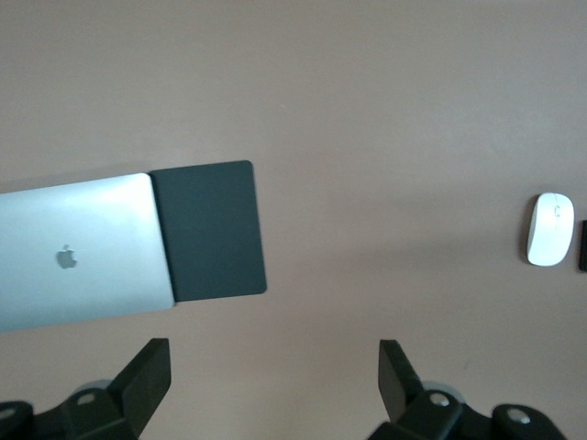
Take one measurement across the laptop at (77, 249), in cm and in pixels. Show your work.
True span: about 21.2 cm
Edge pixels: (68, 184), (87, 319)
Apparent span = sqrt((87 - 68)^2 + (319 - 184)^2) = 136 px
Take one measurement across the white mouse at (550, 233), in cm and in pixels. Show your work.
True span: about 11.2 cm
Edge pixels: (544, 265), (558, 193)
Apparent span = sqrt((558 - 544)^2 + (265 - 193)^2) = 73 px
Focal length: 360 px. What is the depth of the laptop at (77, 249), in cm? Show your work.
Depth = focal length * true span / apparent span = 360 * 21.2 / 136 = 56.1 cm
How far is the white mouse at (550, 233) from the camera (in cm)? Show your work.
Depth = focal length * true span / apparent span = 360 * 11.2 / 73 = 55.2 cm
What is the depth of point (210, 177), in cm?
53.6
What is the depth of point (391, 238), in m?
0.553
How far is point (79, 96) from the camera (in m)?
0.521
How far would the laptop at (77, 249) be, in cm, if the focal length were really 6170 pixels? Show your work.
Depth = focal length * true span / apparent span = 6170 * 21.2 / 136 = 961.8 cm
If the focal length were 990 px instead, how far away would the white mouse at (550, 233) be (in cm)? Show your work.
Depth = focal length * true span / apparent span = 990 * 11.2 / 73 = 151.9 cm
